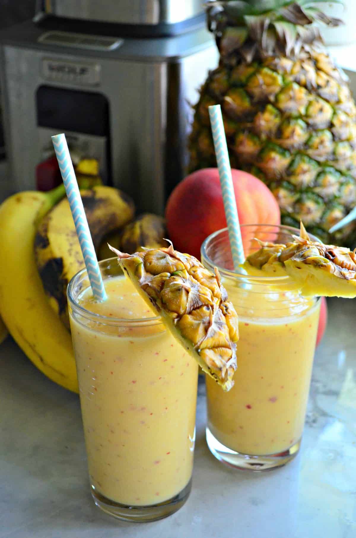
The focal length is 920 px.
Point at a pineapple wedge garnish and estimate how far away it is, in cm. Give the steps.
Location: (188, 305)
Opposite edges: (109, 245), (235, 368)
Size in pixels = √((235 - 109)² + (368 - 245)²) = 176 px
Real size ≈ 8.7 cm
Depth = focal length · real size / size in pixels = 920 · 8.7 / 176 = 45.5 cm
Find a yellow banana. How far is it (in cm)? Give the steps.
Location: (66, 241)
Opposite edges: (43, 286), (111, 186)
Size in pixels = √((111 - 43)² + (286 - 186)²) = 121 px
Real size ≈ 8.4 cm
Depth = focal length · real size / size in pixels = 920 · 8.4 / 121 = 63.9 cm
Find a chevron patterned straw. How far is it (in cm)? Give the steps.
Location: (79, 216)
Opposite edges: (58, 135), (101, 300)
Size in pixels = √((101 - 58)² + (300 - 135)²) = 171 px
Real size ≈ 9.1 cm
Depth = focal length · real size / size in pixels = 920 · 9.1 / 171 = 49.0 cm
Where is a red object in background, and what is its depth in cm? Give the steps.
Location: (209, 207)
Opposite edges: (166, 219), (271, 194)
Size in pixels = √((271 - 166)² + (219 - 194)²) = 108 px
Real size ≈ 7.7 cm
Depth = focal length · real size / size in pixels = 920 · 7.7 / 108 = 65.6 cm
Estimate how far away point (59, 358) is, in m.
0.61
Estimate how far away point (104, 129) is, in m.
0.78
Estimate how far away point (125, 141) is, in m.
0.78
